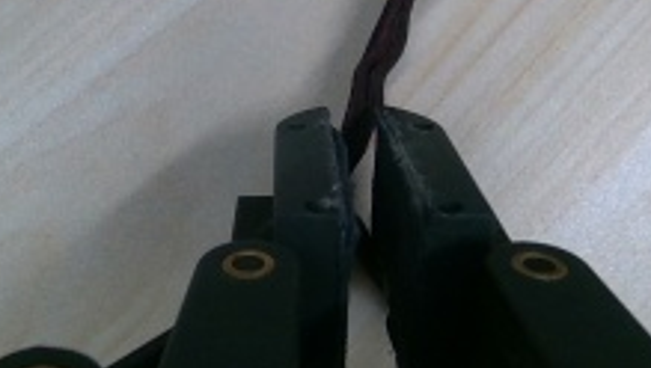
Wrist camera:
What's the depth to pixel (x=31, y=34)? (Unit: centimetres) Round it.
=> Pixel (x=31, y=34) sits about 11 cm away.
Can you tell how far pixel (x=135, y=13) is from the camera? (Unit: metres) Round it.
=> It's roughly 0.12 m from the lens.
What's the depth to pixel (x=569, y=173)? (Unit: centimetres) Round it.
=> Its depth is about 12 cm.
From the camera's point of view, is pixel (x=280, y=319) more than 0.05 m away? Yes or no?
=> Yes.
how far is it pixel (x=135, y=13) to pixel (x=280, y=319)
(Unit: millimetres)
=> Around 75 mm.
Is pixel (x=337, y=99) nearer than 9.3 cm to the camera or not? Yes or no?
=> No.
